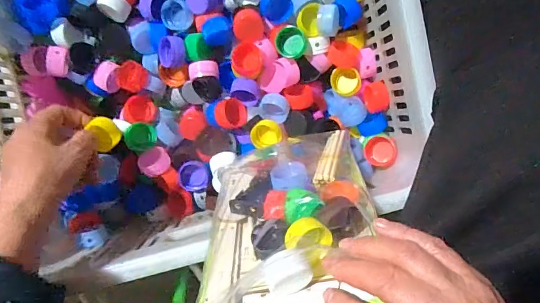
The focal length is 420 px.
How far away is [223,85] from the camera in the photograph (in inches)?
18.23

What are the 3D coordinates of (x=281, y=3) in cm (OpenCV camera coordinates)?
(1.2, -15.6, 43.4)

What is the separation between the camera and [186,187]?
1.542ft

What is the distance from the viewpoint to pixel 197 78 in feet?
1.480

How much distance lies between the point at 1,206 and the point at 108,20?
0.224 m

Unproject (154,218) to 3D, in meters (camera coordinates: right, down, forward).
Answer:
(-0.137, 0.079, 0.501)

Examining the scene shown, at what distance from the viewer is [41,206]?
32.8 centimetres

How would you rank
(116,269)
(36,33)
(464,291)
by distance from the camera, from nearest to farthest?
(464,291) → (116,269) → (36,33)

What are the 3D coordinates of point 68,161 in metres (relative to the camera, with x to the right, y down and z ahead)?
(-0.169, 0.009, 0.356)

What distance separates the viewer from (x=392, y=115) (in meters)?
0.439

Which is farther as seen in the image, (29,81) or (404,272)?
(29,81)

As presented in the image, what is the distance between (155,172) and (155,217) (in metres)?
0.069

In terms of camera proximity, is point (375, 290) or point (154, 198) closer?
point (375, 290)

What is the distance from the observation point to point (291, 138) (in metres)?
0.461

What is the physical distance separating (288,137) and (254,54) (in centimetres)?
9.7

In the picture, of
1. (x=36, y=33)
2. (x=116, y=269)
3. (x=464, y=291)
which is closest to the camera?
(x=464, y=291)

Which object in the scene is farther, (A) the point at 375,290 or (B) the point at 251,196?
(B) the point at 251,196

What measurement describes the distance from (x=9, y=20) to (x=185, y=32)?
180mm

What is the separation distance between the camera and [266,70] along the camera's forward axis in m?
0.452

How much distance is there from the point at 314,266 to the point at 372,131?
0.692 feet

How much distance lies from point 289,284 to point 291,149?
0.158 m

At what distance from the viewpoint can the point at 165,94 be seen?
0.487m

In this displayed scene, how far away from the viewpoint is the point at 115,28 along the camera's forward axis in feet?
1.485
